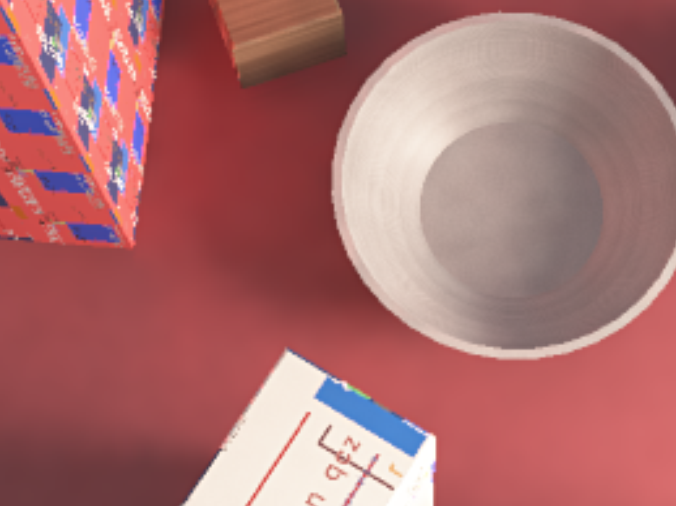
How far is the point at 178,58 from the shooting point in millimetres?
635

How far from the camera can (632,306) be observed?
1.874ft

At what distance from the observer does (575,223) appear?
60.9 cm

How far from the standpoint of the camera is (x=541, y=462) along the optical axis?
0.592 meters

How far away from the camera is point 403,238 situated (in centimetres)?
60.5

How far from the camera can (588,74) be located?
60.5 centimetres

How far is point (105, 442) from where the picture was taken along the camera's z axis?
1.971ft
